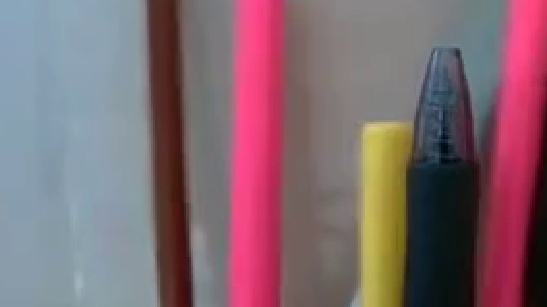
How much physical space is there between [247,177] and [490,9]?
2.25 inches

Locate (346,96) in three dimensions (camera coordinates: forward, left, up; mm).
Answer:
(139, -15, 11)

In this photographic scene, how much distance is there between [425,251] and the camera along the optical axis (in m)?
0.092

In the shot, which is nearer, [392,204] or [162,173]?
[392,204]

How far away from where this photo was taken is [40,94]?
0.173m

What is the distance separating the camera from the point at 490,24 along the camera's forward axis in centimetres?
12.7

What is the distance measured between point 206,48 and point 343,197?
0.045 m

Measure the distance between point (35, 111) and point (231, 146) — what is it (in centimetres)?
5.4

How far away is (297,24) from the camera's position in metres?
0.144

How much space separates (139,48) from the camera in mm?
160

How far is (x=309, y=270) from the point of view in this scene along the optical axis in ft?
0.464

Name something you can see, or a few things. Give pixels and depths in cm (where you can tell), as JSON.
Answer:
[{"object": "brown pencil", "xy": [172, 189], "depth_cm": 15.1}, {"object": "clear supply box", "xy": [15, 189]}, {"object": "clear barrel", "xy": [442, 208]}]

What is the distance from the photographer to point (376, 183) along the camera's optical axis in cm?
12.3

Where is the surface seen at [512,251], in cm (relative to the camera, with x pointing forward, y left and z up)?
(11.6, -4.3, -1.8)

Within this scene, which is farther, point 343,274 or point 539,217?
point 343,274

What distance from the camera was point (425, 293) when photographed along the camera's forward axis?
0.300 feet

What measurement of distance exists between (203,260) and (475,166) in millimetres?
77
